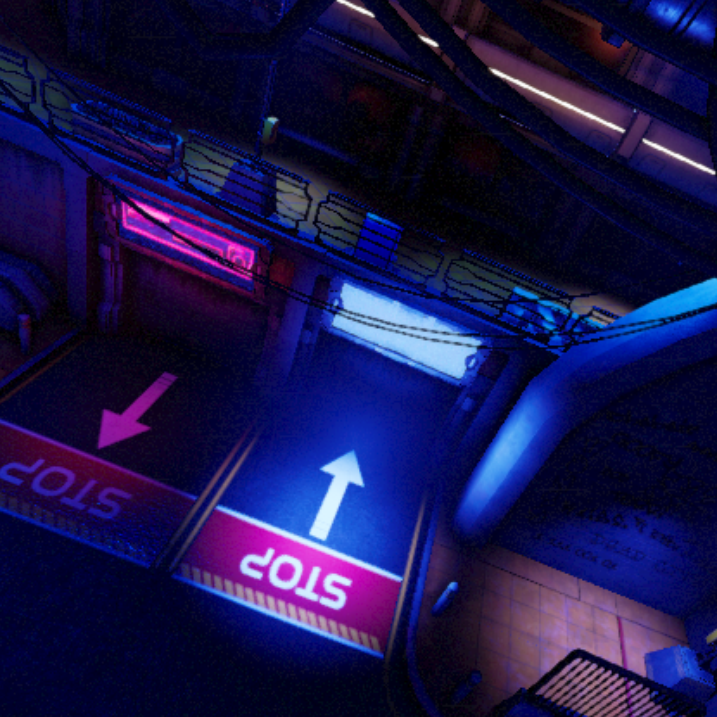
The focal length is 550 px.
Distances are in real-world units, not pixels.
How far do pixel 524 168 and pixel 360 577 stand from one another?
12210mm

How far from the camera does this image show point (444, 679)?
33.7 feet

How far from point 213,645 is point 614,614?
917 centimetres

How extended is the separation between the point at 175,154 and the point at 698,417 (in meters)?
12.3

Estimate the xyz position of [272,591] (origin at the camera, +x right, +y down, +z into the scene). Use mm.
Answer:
(-1653, 4670, 11017)

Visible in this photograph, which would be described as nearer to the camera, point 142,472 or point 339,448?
point 142,472

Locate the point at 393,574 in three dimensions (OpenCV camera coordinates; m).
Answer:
(0.82, 4.82, 12.02)

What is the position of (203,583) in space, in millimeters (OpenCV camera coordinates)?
(-2922, 4358, 10819)

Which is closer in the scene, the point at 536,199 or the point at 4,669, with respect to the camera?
the point at 4,669

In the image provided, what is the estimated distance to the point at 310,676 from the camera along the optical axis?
32.6ft

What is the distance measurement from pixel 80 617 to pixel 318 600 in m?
4.17

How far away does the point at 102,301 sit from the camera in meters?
15.1

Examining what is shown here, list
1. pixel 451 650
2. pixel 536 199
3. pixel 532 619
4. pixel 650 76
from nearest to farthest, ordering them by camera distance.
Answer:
pixel 451 650, pixel 532 619, pixel 650 76, pixel 536 199

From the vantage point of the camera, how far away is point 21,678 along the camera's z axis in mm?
8932

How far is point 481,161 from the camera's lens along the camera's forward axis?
16.4 metres

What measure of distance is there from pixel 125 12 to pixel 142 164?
7.42 metres

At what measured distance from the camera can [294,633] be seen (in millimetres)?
10475

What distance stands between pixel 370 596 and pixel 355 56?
530 inches

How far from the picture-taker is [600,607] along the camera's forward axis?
493 inches

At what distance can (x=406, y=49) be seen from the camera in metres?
5.38

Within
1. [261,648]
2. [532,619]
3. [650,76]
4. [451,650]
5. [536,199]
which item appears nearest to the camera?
[261,648]

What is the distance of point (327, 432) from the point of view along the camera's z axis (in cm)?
1489
